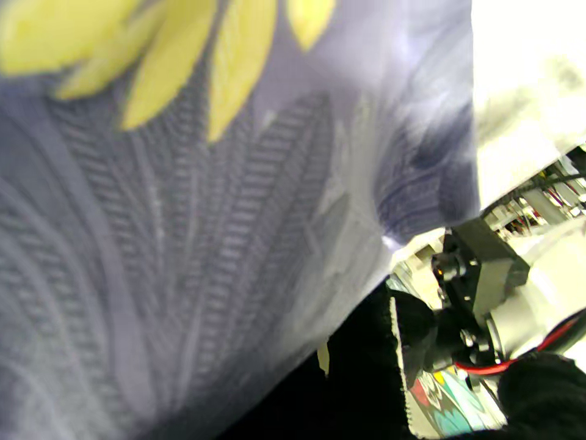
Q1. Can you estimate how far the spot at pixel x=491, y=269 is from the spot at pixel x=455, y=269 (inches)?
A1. 0.7 inches

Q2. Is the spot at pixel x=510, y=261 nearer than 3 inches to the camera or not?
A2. Nope

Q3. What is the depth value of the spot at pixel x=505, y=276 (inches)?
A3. 7.1 inches

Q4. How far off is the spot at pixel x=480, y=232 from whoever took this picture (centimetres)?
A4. 18.7 centimetres

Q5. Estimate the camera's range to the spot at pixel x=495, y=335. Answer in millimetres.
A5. 193 millimetres

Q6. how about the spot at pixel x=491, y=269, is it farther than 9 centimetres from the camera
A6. Yep

